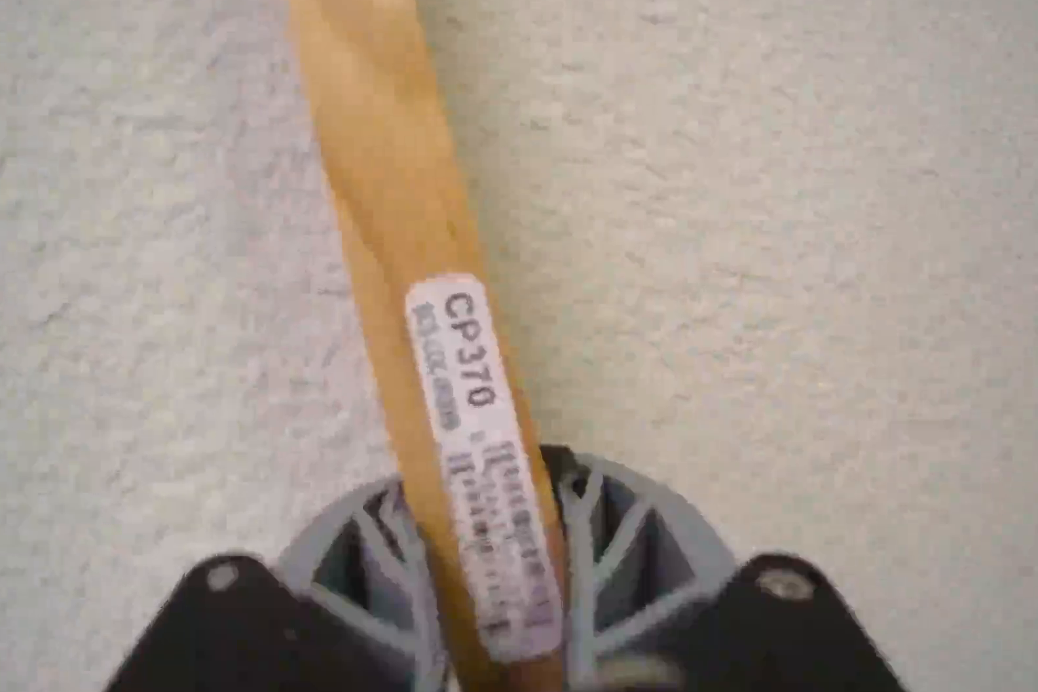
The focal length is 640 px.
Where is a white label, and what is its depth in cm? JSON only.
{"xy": [479, 449], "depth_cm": 7.8}
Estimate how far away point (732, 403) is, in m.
0.134
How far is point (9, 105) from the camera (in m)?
0.121
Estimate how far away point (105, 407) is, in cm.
11.8
